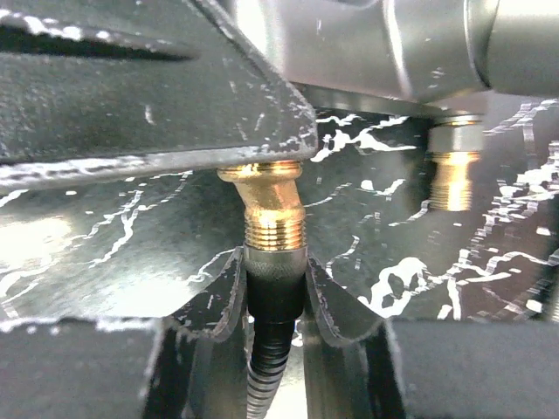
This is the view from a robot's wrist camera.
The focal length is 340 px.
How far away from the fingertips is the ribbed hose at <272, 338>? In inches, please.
1.7 inches
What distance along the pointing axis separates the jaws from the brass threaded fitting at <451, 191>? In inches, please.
2.0 inches
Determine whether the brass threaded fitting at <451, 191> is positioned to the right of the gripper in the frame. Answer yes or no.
yes
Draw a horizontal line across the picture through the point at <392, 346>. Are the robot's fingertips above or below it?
above
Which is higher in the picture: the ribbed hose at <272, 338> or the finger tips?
the finger tips
